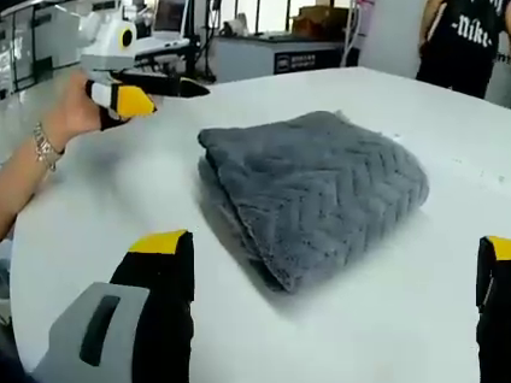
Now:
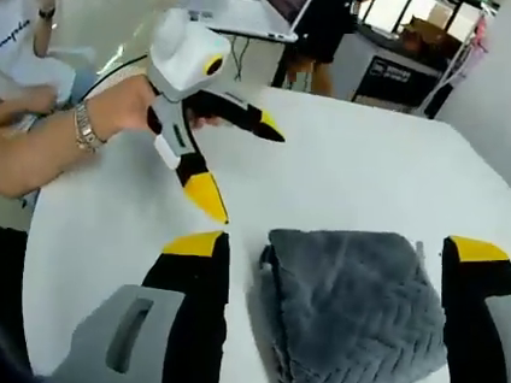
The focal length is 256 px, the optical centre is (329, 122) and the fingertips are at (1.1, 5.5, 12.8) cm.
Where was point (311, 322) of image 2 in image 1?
[249, 178]
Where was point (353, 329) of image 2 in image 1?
[292, 169]
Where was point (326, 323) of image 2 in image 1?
[265, 178]
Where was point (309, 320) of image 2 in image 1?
[246, 177]
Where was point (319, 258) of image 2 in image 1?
[247, 138]
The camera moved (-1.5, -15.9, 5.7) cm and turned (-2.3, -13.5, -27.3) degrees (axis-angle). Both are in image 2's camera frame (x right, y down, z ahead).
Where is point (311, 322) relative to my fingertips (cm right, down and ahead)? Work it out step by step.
Same point in image 1: (249, 178)
Lens distortion: too large to triangulate
Depth by eye ≈ 17.1 cm
Right of the camera ≈ -1.6 cm
Down from the camera ≈ 17.2 cm
From the fingertips = (right, down, depth) - fingertips = (-1.6, 17.2, 17.1) - (1.1, 5.5, 12.8) = (-2.7, 11.7, 4.3) cm
Between the fingers? no
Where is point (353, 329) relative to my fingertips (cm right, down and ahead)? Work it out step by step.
Same point in image 1: (292, 169)
Lens distortion: too large to triangulate
Depth by eye ≈ 17.2 cm
Right of the camera ≈ 2.1 cm
Down from the camera ≈ 18.4 cm
From the fingertips = (right, down, depth) - fingertips = (2.1, 18.4, 17.2) - (1.1, 5.5, 12.8) = (1.0, 12.9, 4.4) cm
Between the fingers? no
